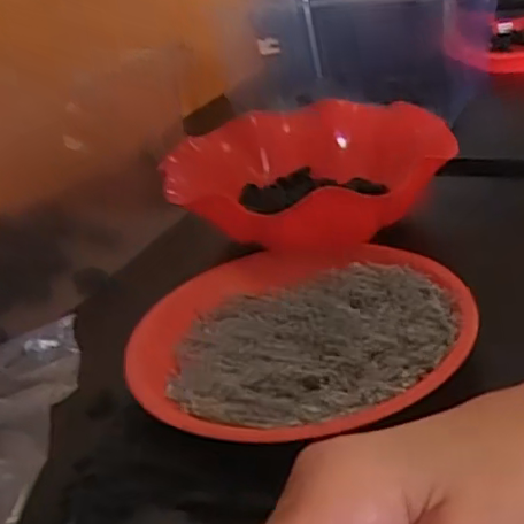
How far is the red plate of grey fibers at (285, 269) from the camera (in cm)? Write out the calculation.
Edges: (124, 360), (478, 331)
True size ≈ 20.8 cm
Size in the image = √((478 − 124)² + (360 − 331)²) = 355 px
Focal length ≈ 720 px
Distance from the camera = focal length × true size / size in the image = 720 × 20.8 / 355 = 42.2 cm
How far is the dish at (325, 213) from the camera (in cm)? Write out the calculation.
Edges: (162, 172), (458, 151)
True size ≈ 24.4 cm
Size in the image = √((458 − 162)² + (172 − 151)²) = 297 px
Distance from the camera = focal length × true size / size in the image = 720 × 24.4 / 297 = 59.2 cm
